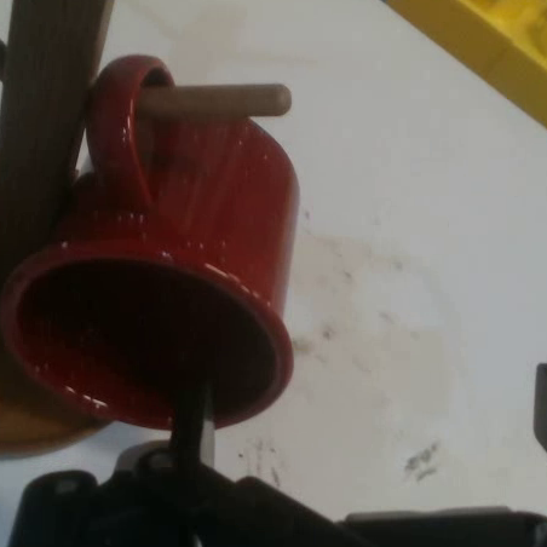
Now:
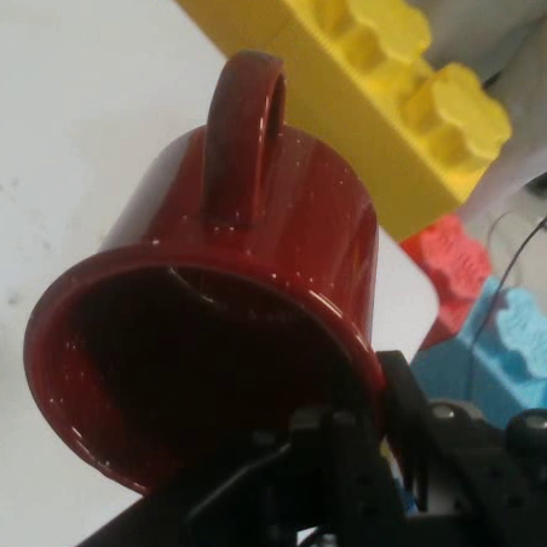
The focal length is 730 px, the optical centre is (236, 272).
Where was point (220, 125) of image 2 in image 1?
moved
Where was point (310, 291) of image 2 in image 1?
moved
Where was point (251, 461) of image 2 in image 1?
moved
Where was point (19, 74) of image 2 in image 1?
hidden
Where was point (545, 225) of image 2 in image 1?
out of view
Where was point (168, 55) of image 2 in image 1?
[420, 75]
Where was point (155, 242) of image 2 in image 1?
moved
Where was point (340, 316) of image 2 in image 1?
moved
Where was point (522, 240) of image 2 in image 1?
out of view
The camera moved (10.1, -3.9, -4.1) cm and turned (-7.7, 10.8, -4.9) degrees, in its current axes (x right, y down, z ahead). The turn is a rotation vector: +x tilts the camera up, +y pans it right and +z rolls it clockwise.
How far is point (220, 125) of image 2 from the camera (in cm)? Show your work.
Match in image 1: it moved, so can't triangulate
Estimated depth ~ 14.9 cm
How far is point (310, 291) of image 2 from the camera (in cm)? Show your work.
Match in image 1: it moved, so can't triangulate
Estimated depth ~ 14.7 cm
